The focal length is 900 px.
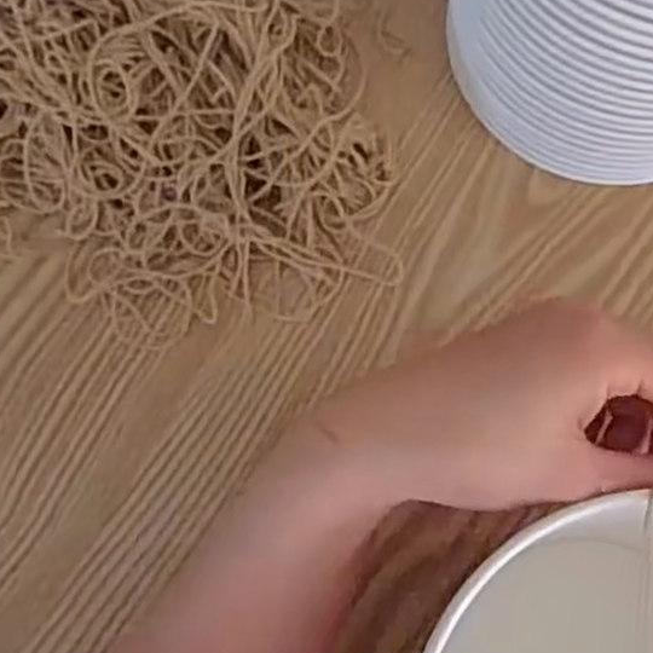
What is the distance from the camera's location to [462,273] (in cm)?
42.8

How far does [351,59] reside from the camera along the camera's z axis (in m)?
0.449

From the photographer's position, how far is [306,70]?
0.429m

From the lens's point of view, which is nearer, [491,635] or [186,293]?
[491,635]

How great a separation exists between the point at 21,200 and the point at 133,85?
84mm

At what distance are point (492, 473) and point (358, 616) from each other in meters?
0.166

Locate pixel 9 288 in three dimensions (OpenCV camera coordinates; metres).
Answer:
(-0.152, -0.018, 0.443)

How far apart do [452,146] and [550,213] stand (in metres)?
0.058

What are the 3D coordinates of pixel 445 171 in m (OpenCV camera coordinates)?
(0.059, -0.076, 0.440)

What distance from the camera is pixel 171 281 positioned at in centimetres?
42.8

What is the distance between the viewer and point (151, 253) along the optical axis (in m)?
0.426

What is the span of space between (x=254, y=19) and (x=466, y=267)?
14.9 cm

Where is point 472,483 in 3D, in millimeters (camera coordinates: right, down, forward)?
(45, 48, 273)

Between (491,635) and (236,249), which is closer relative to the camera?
(491,635)

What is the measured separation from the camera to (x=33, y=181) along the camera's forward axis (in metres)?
0.437

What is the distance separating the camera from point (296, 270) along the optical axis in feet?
1.410

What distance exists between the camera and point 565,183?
43.3 cm

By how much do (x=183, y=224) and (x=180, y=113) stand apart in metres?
0.050

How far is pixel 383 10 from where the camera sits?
459 millimetres

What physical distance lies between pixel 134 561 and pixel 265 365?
0.356 feet
